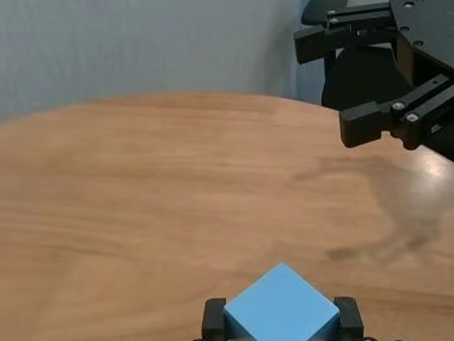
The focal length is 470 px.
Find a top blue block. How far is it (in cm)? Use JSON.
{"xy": [279, 313], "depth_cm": 15.5}
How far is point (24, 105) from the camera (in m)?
0.54
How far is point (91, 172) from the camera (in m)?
0.39
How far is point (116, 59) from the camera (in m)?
0.66
